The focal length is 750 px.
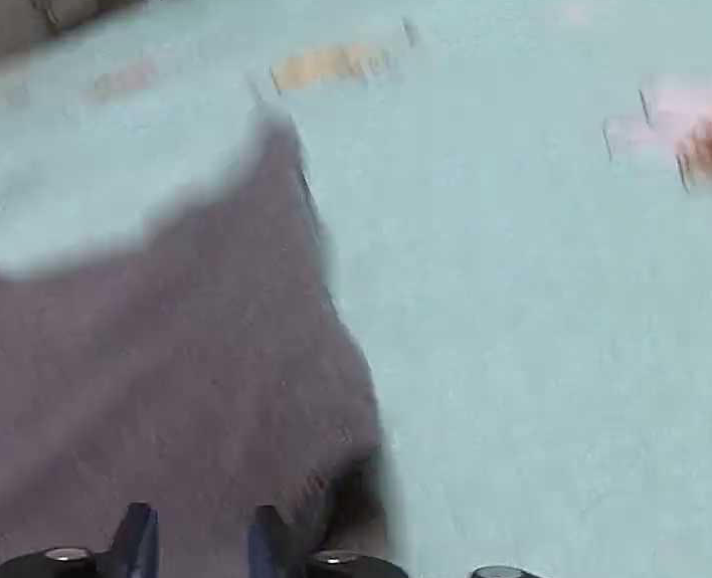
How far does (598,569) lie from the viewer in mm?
146

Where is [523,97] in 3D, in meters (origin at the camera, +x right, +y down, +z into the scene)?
(0.089, -0.099, 0.377)

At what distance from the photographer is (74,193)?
1.594 ft

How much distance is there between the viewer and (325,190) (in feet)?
1.152

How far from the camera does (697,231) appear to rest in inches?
9.29

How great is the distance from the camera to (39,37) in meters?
2.247

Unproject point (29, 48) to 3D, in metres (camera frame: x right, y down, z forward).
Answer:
(-1.066, -0.835, 2.267)

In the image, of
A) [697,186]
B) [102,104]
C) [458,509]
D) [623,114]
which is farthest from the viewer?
[102,104]

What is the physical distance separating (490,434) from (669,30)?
326mm

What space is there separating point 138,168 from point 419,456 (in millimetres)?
360

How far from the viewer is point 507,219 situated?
27.9cm

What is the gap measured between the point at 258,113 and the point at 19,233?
180 millimetres

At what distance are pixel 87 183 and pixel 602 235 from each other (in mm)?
368

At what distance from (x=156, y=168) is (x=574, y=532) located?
0.385 metres

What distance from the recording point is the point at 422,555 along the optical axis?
0.161 meters

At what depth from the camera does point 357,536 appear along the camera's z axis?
0.505 feet

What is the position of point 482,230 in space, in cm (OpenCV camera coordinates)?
(4.7, -2.2, 27.7)

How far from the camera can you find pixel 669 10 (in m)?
0.435

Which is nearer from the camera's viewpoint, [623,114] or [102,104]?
[623,114]

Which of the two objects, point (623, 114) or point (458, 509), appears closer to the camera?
point (458, 509)

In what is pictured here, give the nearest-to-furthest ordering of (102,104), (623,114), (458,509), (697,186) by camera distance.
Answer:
(458,509) < (697,186) < (623,114) < (102,104)

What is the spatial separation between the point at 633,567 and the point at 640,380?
0.196 feet
